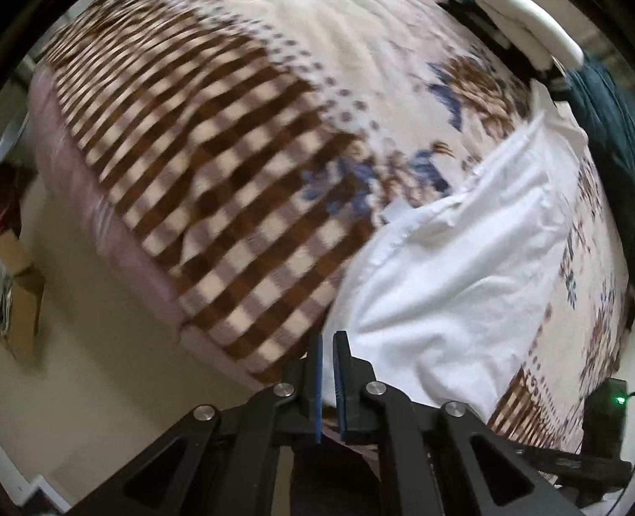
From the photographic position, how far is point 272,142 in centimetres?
17.2

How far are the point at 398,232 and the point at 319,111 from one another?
0.376 feet

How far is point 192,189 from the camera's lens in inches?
6.22

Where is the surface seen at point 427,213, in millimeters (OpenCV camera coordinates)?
(83, -34, 179)

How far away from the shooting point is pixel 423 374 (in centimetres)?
17.7

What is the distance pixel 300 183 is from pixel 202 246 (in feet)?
0.263

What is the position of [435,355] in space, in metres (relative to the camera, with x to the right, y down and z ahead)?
(0.095, 0.078, 0.180)

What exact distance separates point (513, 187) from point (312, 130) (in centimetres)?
22.3

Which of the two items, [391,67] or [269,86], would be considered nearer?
[269,86]

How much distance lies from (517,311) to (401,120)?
0.232 m

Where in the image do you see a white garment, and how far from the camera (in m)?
[459, 279], 0.186 m

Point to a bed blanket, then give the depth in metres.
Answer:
(221,154), 0.161 metres

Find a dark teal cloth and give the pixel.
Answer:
[614,133]

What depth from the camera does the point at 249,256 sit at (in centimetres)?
16.7

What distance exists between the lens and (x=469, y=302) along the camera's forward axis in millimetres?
195

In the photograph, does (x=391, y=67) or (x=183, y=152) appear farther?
(x=391, y=67)

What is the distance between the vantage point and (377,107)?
194 mm

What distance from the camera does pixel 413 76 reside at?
20.9 centimetres

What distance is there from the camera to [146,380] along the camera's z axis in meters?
0.556

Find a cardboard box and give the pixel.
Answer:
[20,292]

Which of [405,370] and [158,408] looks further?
[158,408]
